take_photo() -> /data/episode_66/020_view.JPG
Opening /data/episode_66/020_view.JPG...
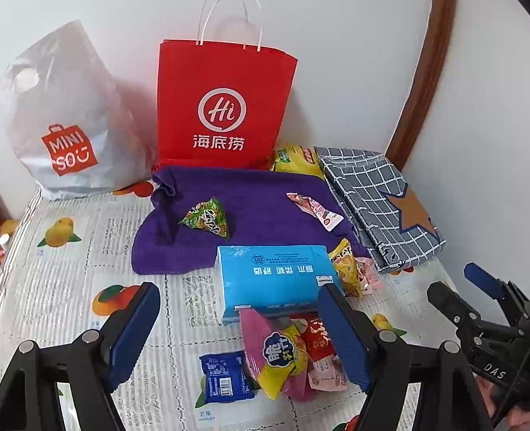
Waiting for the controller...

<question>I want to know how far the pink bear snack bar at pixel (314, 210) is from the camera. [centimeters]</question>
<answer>Approx. 46 centimeters</answer>
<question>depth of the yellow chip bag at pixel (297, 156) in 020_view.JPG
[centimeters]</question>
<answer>Approx. 56 centimeters</answer>
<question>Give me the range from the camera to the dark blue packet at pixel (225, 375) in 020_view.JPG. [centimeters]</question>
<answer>Approx. 22 centimeters</answer>
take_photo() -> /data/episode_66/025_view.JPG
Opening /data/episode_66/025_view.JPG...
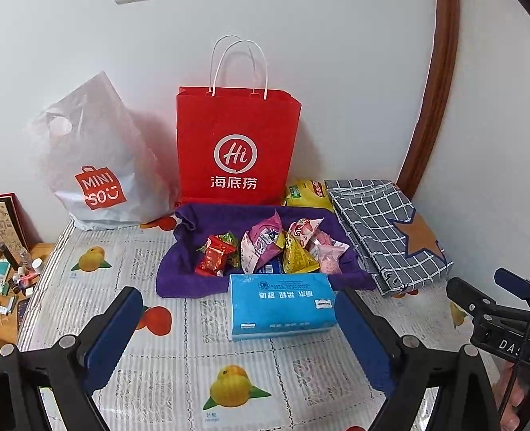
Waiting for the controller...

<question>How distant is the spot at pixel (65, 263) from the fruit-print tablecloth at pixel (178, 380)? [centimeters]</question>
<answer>Approx. 32 centimeters</answer>
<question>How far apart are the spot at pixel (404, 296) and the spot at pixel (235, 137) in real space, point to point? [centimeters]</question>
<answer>Approx. 47 centimeters</answer>
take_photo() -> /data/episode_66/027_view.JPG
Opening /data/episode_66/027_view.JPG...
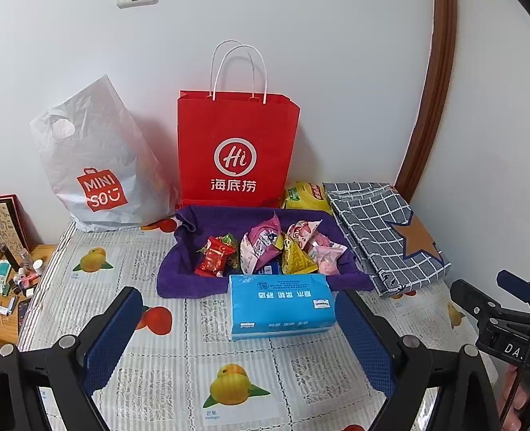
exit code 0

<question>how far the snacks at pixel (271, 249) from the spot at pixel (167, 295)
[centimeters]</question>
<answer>Approx. 20 centimeters</answer>
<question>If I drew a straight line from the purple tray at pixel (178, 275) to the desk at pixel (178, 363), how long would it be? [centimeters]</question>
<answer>Approx. 14 centimeters</answer>
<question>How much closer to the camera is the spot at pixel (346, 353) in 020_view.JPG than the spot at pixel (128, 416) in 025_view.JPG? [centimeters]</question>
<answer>11 centimeters</answer>
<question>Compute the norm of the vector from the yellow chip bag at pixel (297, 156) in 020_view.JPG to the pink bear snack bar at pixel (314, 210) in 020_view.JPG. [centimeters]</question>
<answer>Approx. 16 centimeters</answer>
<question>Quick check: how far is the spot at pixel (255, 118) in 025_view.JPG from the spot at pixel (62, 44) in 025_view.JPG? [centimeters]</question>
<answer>Approx. 51 centimeters</answer>
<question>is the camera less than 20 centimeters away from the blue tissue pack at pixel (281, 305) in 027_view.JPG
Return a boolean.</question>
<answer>False</answer>
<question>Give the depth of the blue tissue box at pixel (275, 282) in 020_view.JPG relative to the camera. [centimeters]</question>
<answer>Approx. 28 centimeters</answer>
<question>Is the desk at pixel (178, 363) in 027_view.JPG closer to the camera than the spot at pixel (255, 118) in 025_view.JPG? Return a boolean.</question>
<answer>True</answer>
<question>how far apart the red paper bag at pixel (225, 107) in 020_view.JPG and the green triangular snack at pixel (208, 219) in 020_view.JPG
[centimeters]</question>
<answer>Approx. 20 centimeters</answer>
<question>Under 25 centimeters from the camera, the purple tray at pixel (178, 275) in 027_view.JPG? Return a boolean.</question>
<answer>False</answer>
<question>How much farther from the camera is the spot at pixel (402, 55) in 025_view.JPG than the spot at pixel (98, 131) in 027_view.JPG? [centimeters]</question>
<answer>20 centimeters</answer>
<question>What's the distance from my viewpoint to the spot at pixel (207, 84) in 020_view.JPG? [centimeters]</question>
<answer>Approx. 36 centimeters</answer>
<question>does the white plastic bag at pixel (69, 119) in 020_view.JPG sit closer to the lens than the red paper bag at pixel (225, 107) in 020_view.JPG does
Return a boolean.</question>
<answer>True</answer>
